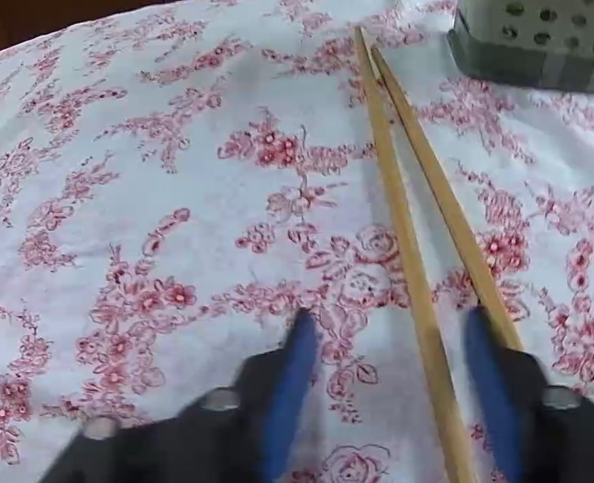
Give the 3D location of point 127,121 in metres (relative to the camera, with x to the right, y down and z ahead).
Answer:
(-0.097, -0.063, 0.216)

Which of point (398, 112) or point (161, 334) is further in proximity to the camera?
point (398, 112)

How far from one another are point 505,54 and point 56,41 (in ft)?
1.210

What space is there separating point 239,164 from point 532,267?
5.01 inches

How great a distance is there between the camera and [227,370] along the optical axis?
130mm

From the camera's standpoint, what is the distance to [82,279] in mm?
158

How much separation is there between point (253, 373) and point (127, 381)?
0.216 ft

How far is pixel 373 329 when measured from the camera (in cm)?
13.2

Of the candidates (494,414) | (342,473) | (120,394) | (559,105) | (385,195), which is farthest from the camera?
(559,105)

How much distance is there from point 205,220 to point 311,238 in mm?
44

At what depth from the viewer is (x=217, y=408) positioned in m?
0.080

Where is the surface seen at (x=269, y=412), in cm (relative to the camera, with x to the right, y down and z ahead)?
(-0.7, 3.4, 8.0)

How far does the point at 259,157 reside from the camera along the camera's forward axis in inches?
7.27

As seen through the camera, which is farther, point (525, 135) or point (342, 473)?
point (525, 135)

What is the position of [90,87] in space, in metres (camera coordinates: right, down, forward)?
(-0.143, -0.097, 0.248)

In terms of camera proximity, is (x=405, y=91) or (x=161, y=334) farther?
(x=405, y=91)

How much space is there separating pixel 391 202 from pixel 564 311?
0.077 meters

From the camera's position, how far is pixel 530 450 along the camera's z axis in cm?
6.2

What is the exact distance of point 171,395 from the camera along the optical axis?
0.417 ft

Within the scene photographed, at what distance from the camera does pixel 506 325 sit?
0.119 m

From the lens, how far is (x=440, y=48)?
0.224 meters

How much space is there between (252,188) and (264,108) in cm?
5.4

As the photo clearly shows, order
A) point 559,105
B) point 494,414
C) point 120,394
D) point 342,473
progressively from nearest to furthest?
point 494,414
point 342,473
point 120,394
point 559,105
